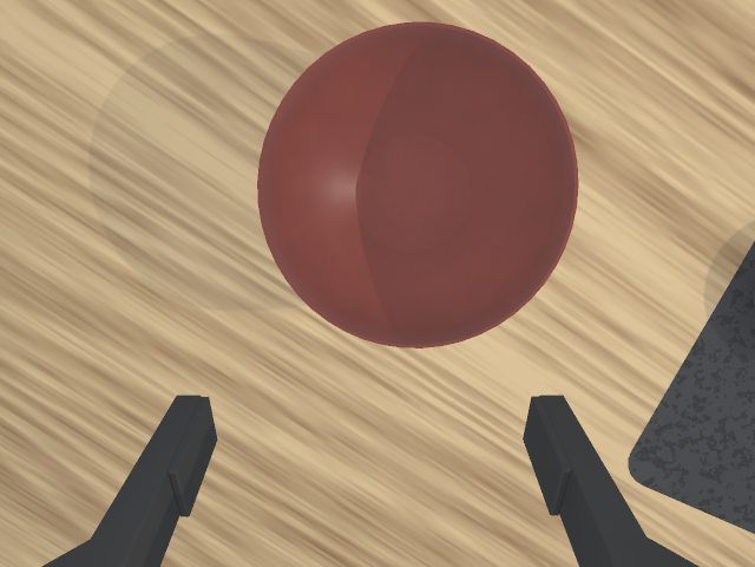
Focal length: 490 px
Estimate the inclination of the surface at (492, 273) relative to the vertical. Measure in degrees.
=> 37 degrees
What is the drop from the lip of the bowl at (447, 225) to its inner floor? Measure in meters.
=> 0.059 metres
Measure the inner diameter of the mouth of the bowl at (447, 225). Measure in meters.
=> 0.148 metres
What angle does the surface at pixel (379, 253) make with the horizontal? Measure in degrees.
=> 38 degrees
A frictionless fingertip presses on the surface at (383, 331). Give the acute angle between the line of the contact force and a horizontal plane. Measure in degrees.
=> 14 degrees
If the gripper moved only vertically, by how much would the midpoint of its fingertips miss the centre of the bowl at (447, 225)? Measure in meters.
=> 0.052 metres
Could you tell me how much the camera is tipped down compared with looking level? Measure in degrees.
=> 79 degrees
